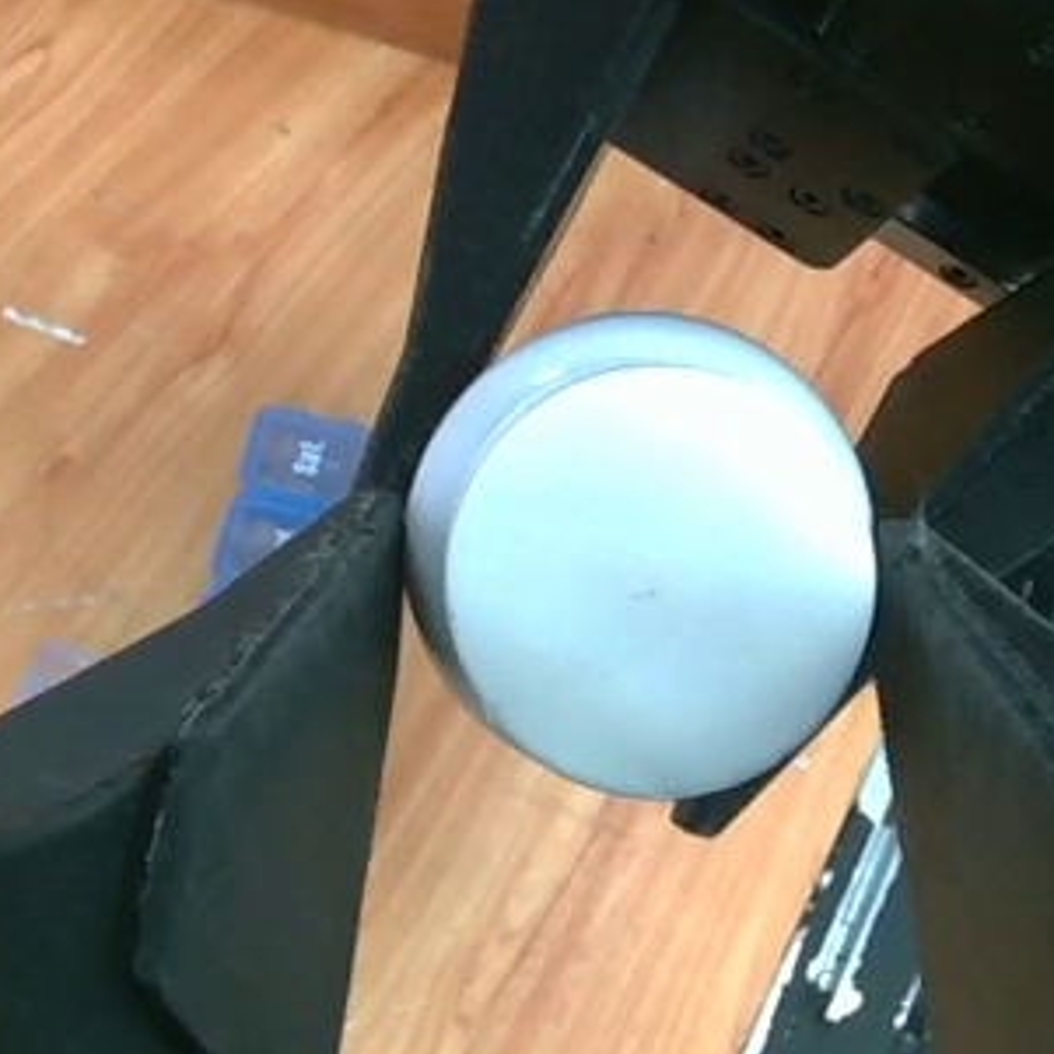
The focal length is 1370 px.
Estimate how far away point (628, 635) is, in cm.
12.3
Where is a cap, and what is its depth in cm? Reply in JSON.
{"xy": [639, 548], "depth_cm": 12.3}
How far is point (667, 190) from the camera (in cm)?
51.3
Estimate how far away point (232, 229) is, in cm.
45.9
